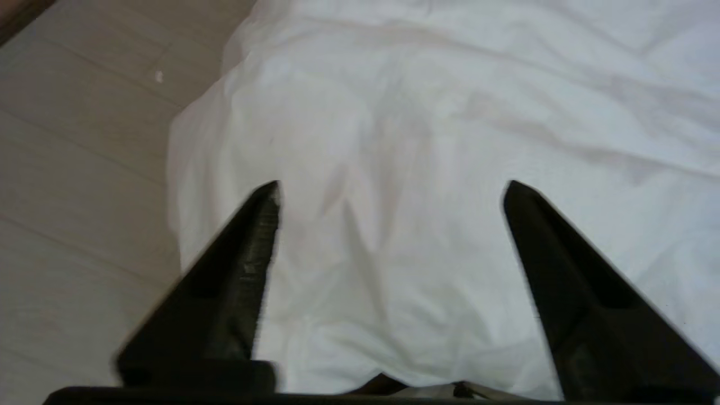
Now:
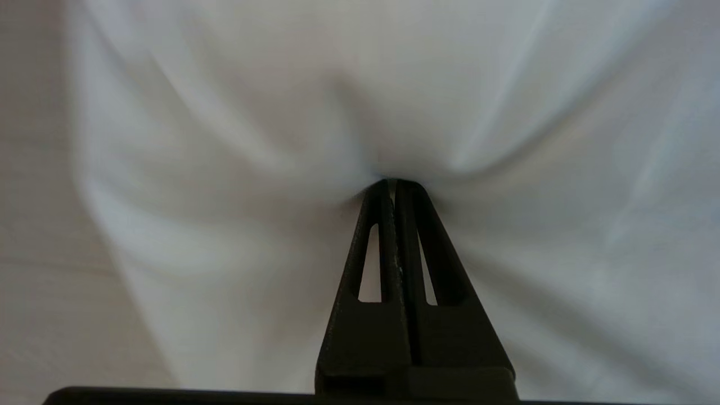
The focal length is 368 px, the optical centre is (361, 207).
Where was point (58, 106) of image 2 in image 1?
[82, 113]
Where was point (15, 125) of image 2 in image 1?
[41, 115]
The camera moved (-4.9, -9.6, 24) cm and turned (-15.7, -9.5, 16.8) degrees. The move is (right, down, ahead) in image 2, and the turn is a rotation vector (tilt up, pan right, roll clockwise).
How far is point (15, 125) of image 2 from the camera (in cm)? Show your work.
In image 1: (41, 115)
Lens distortion: small
With the camera's turn undone = (41, 115) rotated by (15.7, 9.5, -16.8) degrees = (92, 106)
Parallax in x = 92 − 15 = 77 px
Pixels from centre = 92 − 361 = -269 px
Depth = (focal length × move right − pixels from centre × move ahead) ÷ parallax = (368 × (-4.9) − (-269) × 24) ÷ 77 = (-1803.2 − (-6456)) ÷ 77 = 4652.8 ÷ 77 = 60.4 cm
